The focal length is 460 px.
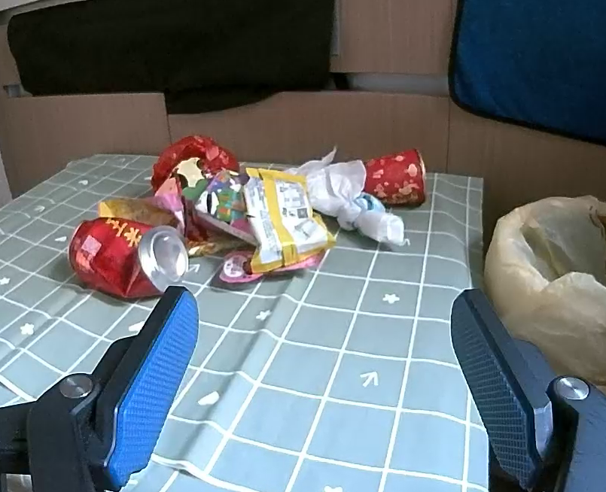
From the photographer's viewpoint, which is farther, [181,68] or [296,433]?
[181,68]

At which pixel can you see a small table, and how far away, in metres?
[291,384], 0.309 metres

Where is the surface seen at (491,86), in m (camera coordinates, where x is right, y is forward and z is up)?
(0.243, 0.535, 0.199)

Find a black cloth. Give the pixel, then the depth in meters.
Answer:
(178, 38), 0.619 meters

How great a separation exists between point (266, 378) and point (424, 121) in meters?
0.424

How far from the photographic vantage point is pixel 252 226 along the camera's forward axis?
0.410 metres

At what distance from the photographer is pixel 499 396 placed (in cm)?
8.5

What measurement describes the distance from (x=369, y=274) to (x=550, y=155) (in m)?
0.343

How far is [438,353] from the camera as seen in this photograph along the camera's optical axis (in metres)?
0.328

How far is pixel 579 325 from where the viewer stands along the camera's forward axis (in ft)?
1.045

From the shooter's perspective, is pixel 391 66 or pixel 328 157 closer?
pixel 328 157

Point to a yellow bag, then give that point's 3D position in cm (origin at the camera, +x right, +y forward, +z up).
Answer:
(592, 287), at (23.0, 32.0, -4.2)

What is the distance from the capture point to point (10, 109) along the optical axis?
2.662 ft

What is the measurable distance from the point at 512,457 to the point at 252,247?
40.2 centimetres

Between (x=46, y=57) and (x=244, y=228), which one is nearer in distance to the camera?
(x=244, y=228)

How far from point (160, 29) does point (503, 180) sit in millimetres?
552

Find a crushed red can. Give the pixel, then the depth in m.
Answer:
(126,258), 0.383 m

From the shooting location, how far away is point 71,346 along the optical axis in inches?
13.18

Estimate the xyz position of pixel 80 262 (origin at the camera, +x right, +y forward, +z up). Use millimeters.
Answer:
(-199, 384, -20)

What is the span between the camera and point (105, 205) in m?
0.461

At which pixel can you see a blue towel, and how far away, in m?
(577, 61), 0.482 m

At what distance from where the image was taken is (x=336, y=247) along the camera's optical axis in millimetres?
467

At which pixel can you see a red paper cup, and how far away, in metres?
[397,177], 0.509 metres
